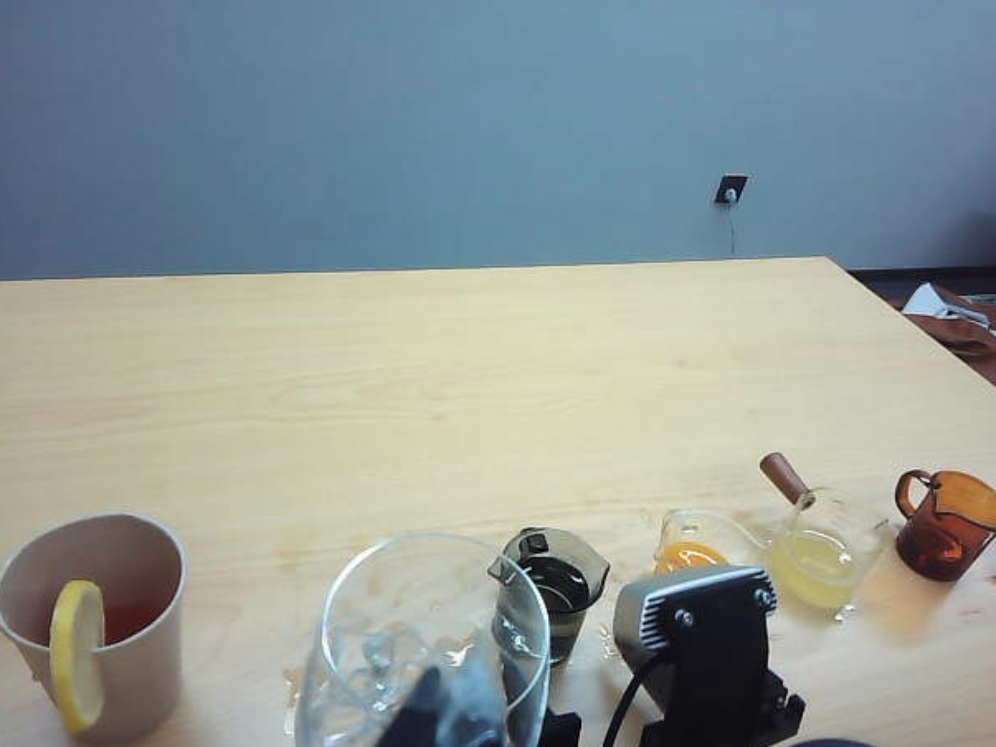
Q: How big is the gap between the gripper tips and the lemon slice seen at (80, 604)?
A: Roughly 10in
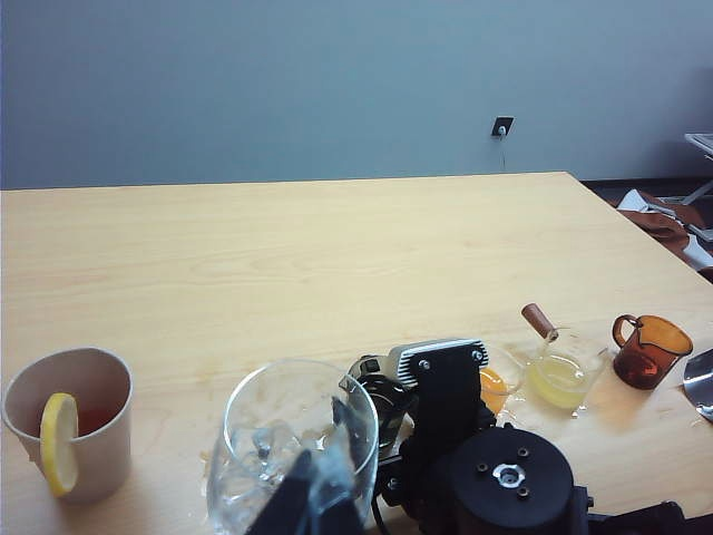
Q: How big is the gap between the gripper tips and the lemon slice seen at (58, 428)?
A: Roughly 10in
